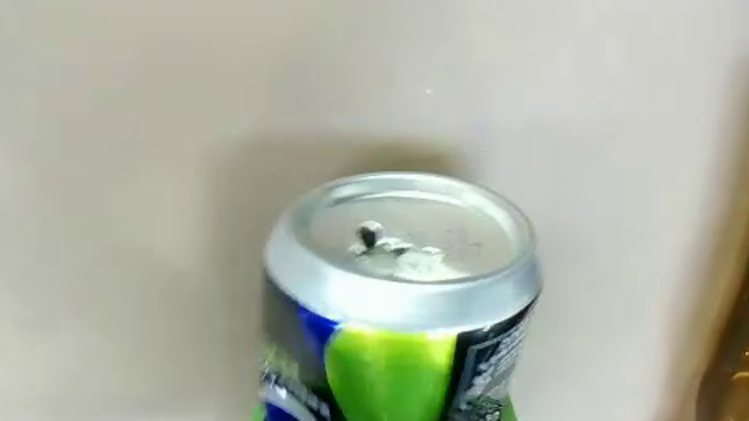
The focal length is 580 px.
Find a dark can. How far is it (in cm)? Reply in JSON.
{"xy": [404, 284], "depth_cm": 9.4}
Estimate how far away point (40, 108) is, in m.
0.108
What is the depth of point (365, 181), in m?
0.117
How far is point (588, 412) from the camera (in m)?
0.179
